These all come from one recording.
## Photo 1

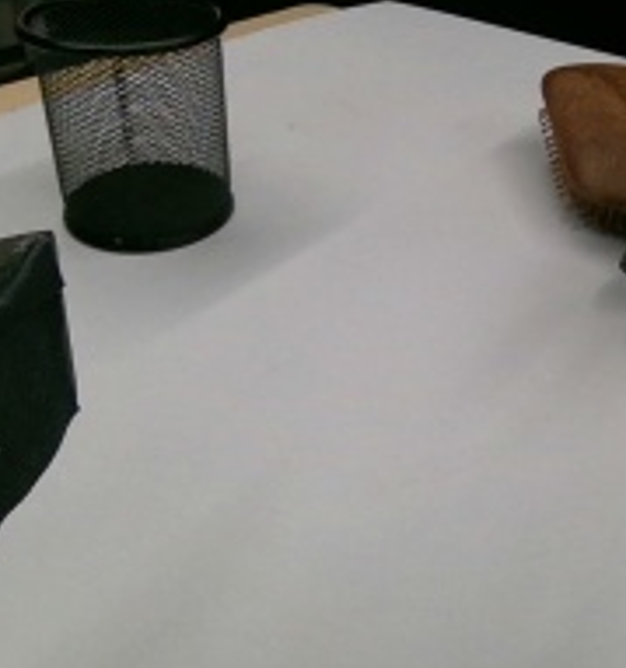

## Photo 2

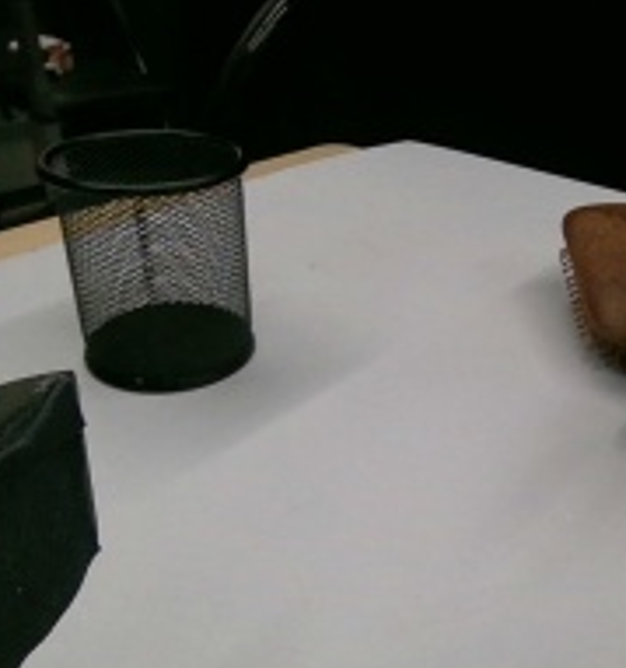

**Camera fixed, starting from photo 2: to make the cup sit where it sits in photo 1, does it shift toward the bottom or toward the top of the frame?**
toward the top

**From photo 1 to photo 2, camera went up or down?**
up

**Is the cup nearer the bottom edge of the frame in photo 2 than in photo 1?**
yes

